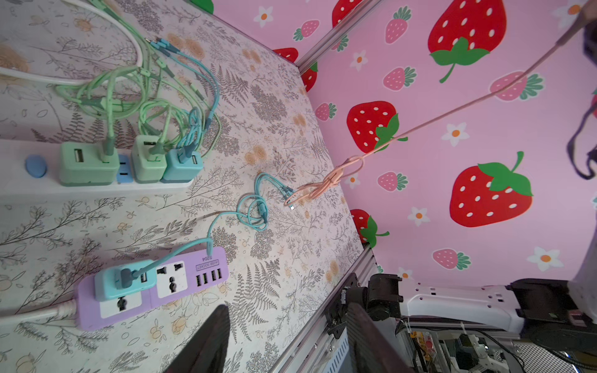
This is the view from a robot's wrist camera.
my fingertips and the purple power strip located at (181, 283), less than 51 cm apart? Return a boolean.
True

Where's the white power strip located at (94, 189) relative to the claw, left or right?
left

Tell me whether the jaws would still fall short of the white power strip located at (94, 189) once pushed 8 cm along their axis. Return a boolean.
True

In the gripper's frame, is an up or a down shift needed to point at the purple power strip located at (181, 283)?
Down

